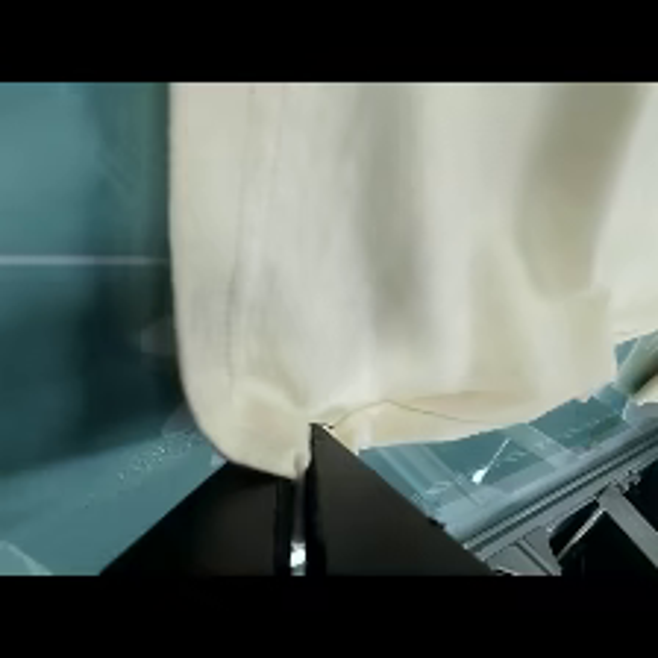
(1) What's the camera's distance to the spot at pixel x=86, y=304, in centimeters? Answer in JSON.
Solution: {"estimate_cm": 11.8}
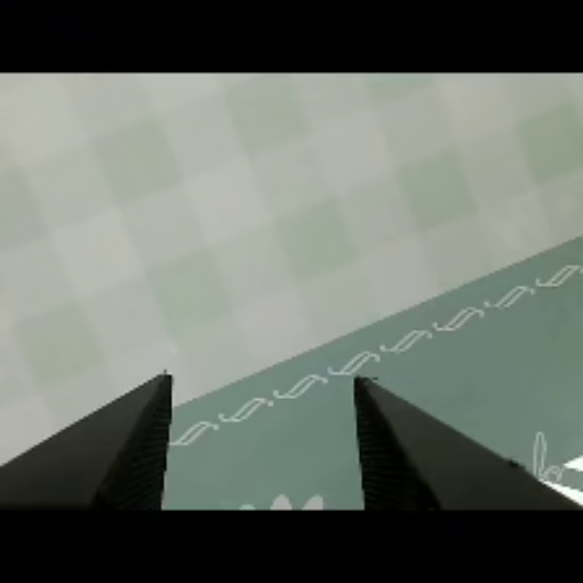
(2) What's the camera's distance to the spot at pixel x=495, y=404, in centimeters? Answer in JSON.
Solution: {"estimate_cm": 38.9}
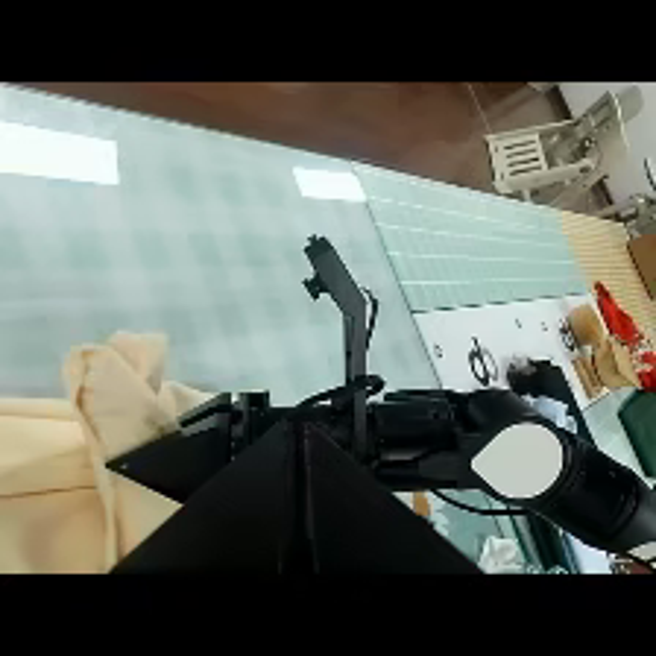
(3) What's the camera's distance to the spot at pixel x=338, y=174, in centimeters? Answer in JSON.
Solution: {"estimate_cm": 102.8}
